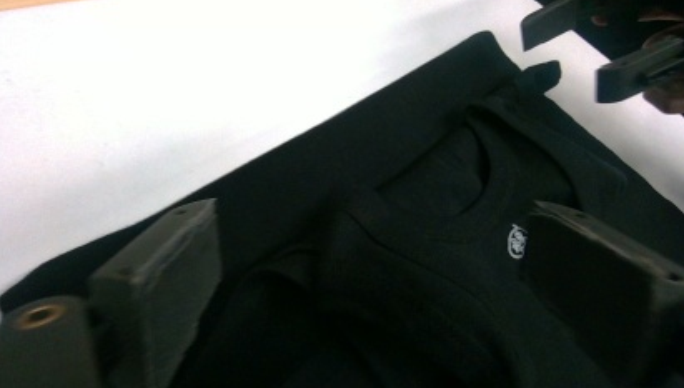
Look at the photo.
Question: Say the depth of the spot at pixel <626, 162>. [millimetres] Return JSON.
Answer: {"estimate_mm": 327}

Question: Give a pixel on the round neckline, and its distance along the optical axis in millimetres. Return JSON.
Answer: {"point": [476, 184], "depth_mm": 224}

